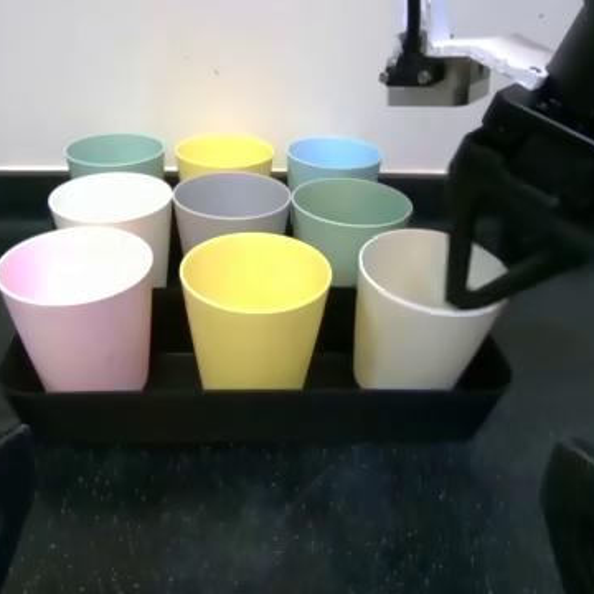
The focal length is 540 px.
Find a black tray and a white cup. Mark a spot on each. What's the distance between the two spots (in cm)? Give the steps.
Black tray: pixel (240, 413), depth ≈ 28.4 cm
White cup: pixel (413, 339), depth ≈ 26.3 cm
Offset across the image ≈ 9.5 cm
Depth offset = 28.4 − 26.3 = 2.1 cm
Distance = √(offset across the image² + depth offset²) = √(9.5² + 2.1²) = 9.7 cm
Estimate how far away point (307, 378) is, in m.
0.338
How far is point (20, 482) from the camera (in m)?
0.094
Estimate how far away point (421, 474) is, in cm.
28.3
